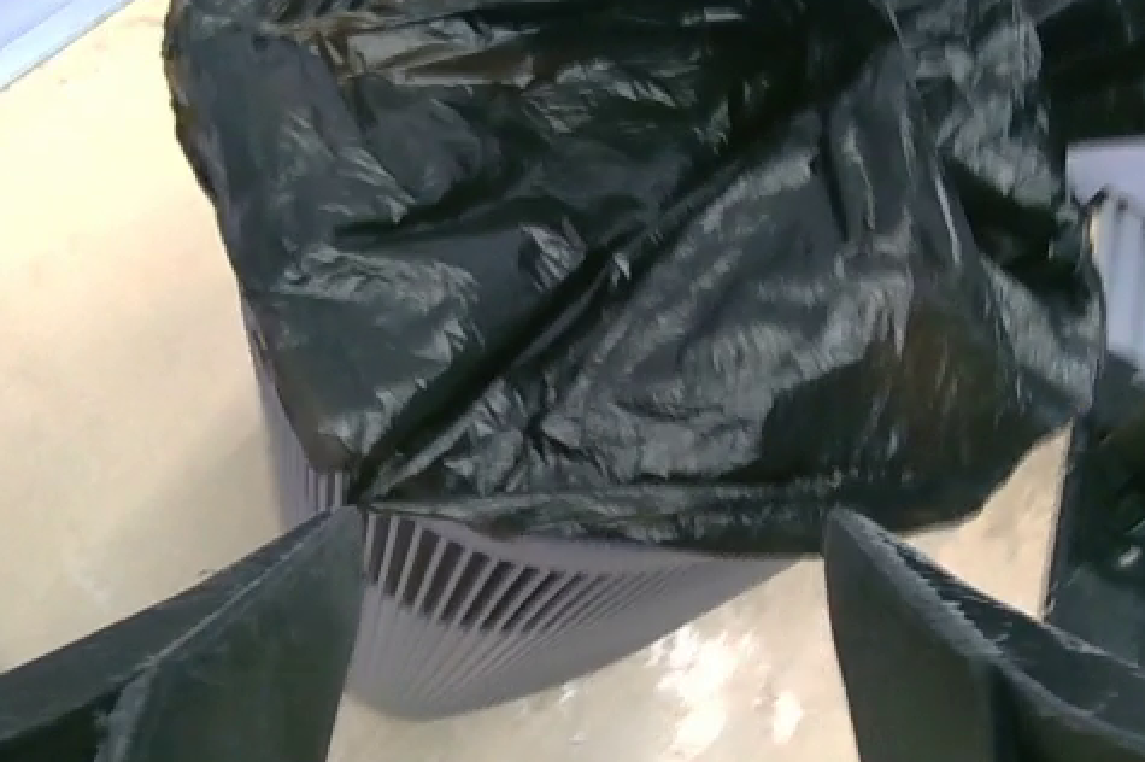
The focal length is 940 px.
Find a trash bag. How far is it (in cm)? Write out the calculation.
Position in the image: (630, 170)
Edge pixels: (182, 142), (1080, 218)
Apparent size = √((1080 − 182)² + (218 − 142)²) = 901 px
Real size ≈ 24.9 cm
Distance = focal length × real size ÷ apparent size = 940 × 24.9 ÷ 901 = 26.0 cm
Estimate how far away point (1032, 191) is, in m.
0.279
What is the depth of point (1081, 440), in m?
0.673
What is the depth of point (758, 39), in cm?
28.8
